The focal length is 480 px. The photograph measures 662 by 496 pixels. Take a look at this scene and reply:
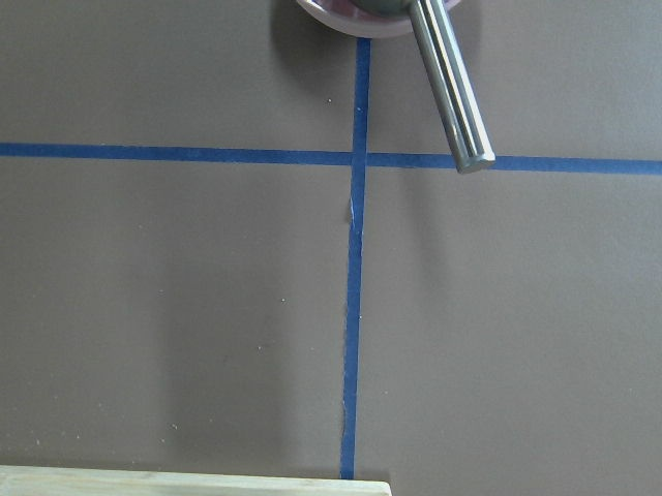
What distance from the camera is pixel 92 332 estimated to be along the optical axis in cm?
35.5

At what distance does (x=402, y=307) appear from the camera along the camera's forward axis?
0.35 meters

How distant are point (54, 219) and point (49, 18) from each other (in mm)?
148

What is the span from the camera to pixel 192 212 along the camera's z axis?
1.151 feet

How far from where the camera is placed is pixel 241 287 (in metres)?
0.35

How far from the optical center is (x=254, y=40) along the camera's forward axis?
1.137 ft

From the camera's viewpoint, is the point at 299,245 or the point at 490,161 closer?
the point at 490,161

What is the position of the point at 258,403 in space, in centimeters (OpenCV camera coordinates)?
(-5.5, 11.6, 35.3)

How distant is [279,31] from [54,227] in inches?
8.66

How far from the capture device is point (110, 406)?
356 mm

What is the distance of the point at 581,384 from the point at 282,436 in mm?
222

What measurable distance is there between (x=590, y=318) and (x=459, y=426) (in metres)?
0.12

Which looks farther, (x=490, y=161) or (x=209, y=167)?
(x=209, y=167)

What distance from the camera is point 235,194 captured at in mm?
350

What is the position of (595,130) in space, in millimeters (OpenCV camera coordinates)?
(189, -83, 343)

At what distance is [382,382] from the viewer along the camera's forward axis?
13.80 inches

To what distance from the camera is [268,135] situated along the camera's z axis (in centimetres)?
34.8

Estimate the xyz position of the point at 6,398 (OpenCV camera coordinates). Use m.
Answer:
(-0.245, 0.114, 0.358)

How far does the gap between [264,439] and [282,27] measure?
0.992ft
